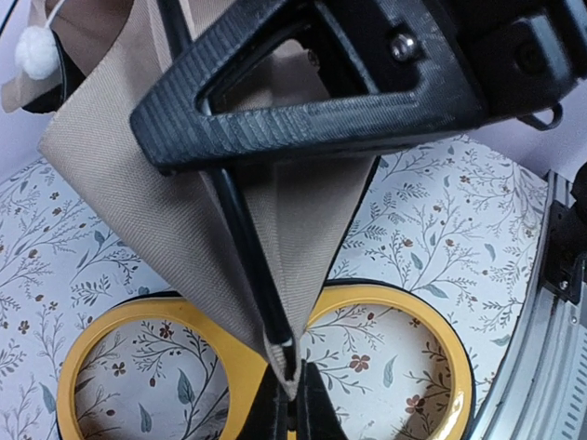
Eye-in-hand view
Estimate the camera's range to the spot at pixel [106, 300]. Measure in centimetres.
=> About 28.0 centimetres
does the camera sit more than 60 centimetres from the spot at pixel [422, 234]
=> No
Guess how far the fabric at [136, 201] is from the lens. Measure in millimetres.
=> About 84 millimetres
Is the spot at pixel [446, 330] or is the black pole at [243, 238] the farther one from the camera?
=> The spot at pixel [446, 330]
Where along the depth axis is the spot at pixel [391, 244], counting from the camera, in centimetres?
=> About 34.6 centimetres
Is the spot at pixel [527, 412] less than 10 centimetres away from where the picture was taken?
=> No
